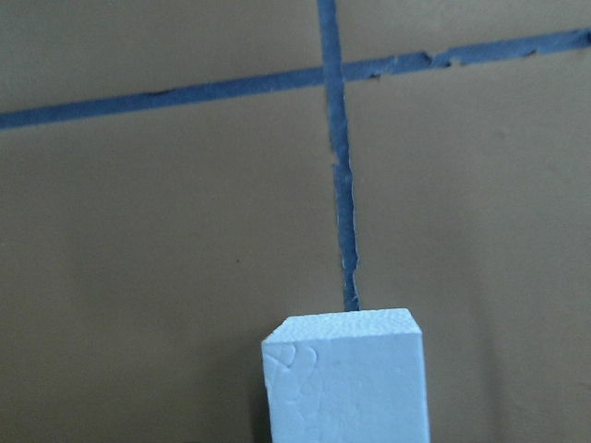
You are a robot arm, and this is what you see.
The surface at (66,221) appears at a camera distance of 9.5 in.
Looking at the surface at (443,310) and the surface at (360,394), the camera sits closer to the surface at (360,394).
The depth of the surface at (460,174) is 8.4 in.
The surface at (85,265) has a depth from the camera of 9.3 in.
The segment joining the surface at (85,265) and the surface at (72,341) has a length of 1.7 in.
The distance from the surface at (460,174) to the surface at (443,310) is 2.7 in.
From where the picture was taken, the surface at (72,341) is about 9.3 in away.
